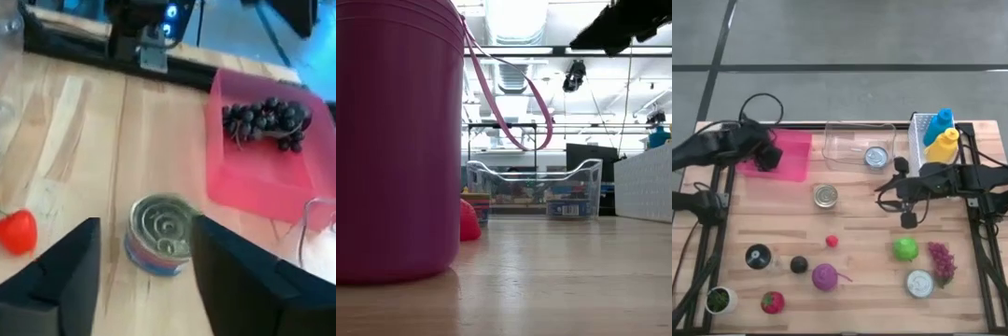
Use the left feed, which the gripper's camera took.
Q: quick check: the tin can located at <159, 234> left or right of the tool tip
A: right
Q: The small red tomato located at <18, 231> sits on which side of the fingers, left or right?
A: left
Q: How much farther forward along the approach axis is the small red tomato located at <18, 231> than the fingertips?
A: 7.7 inches
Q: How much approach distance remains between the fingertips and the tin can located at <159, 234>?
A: 8.2 inches
